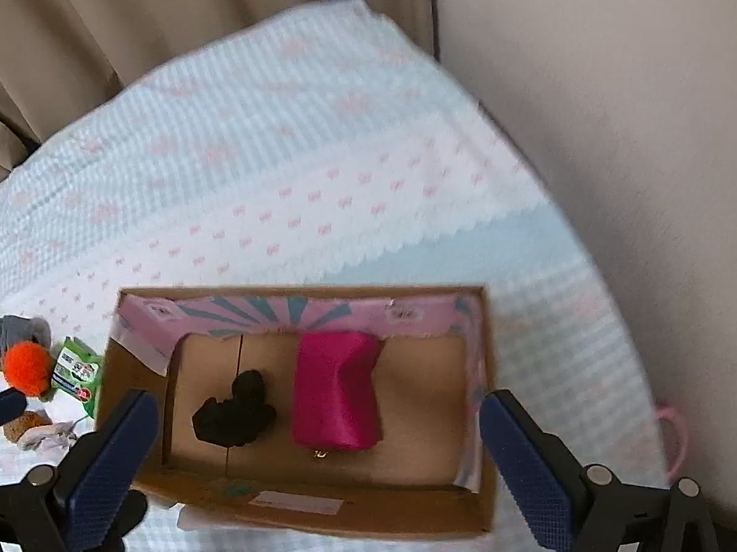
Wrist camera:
(1) Would a person carrying the green packet over to the cardboard box @ (396, 488) have to move it toward the right or the left side of the photo?
Solution: Right
(2) On the image's horizontal axis, does the cardboard box @ (396, 488) fall left or right of the orange pompom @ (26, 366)?
Solution: Right
(3) The orange pompom is where the magenta pouch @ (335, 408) has to end up. Which way does it move, left or right?
Solution: Left
(4) From the orange pompom, which vertical direction in the image leads to the cardboard box @ (396, 488)? Say up or down.
Solution: Down
(5) vertically in the picture, does the cardboard box @ (396, 488) go down or up to reach the green packet?
Solution: Up
(6) Is the magenta pouch under 2.7 centimetres across?
Solution: No
